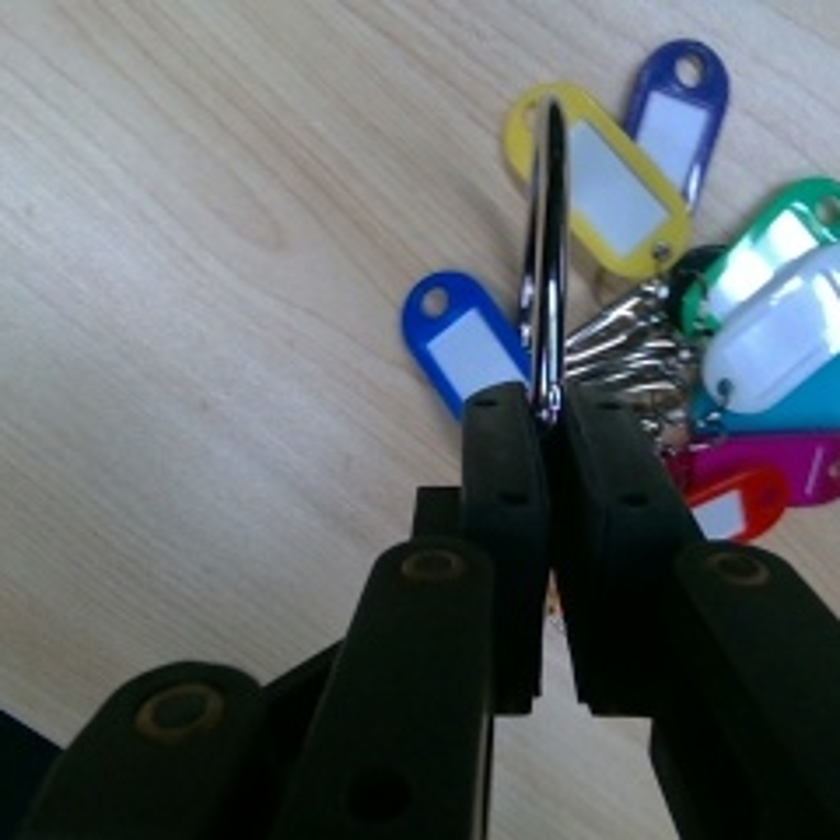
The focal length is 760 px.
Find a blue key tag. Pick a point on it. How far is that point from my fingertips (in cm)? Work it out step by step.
Where the fingertips would meet: at (534, 478), depth ≈ 11.2 cm
Blue key tag: at (463, 341), depth ≈ 16.3 cm
Ahead = object depth - fingertip depth = 16.3 - 11.2 = 5.1 cm
Right of the fingertips ≈ -1.1 cm
Down from the fingertips ≈ -2.6 cm
Straight-line distance = √(ahead² + right² + down²) = √(5.1² + (-1.1)² + (-2.6)²) = 5.8 cm
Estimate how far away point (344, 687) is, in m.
0.058
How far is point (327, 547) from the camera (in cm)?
18.1
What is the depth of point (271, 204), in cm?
16.4
